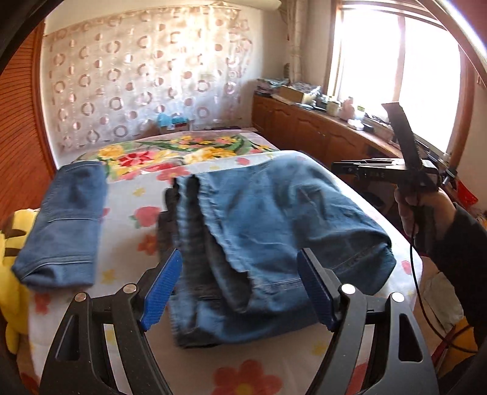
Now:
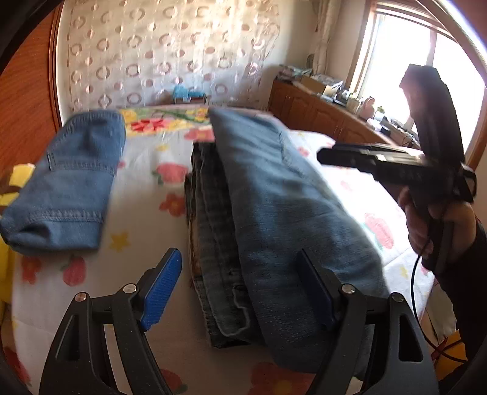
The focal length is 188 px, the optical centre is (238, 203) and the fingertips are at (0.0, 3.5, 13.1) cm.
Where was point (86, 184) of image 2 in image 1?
[78, 232]
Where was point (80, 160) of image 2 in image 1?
[71, 212]
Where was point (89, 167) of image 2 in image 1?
[78, 217]
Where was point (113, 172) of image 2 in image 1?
[98, 220]
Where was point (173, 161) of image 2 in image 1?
[148, 204]
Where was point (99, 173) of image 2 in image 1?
[87, 221]
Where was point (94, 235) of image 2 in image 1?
[89, 273]
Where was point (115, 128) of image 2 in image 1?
[97, 178]
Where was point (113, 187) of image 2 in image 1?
[100, 233]
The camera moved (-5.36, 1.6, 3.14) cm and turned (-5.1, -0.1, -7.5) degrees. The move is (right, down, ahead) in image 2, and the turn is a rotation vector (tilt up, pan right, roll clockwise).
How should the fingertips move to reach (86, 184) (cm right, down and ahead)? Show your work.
In image 1: (78, 232)
Lens distortion: too large to triangulate
Estimated depth: about 15.5 cm
Right of the camera: about -16.6 cm
Down from the camera: about -2.1 cm
Offset = (right, down, depth) - fingertips = (-16.6, -2.1, 15.5) - (0.0, 3.5, 13.1) = (-16.6, -5.6, 2.4) cm
If I closed now, would that point be between the fingertips? no
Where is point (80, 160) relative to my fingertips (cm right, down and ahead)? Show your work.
In image 1: (71, 212)
Lens distortion: too large to triangulate
Estimated depth: about 17.4 cm
Right of the camera: about -20.5 cm
Down from the camera: about -5.5 cm
Offset = (right, down, depth) - fingertips = (-20.5, -5.5, 17.4) - (0.0, 3.5, 13.1) = (-20.5, -9.0, 4.3) cm
If I closed now, would that point be between the fingertips? no
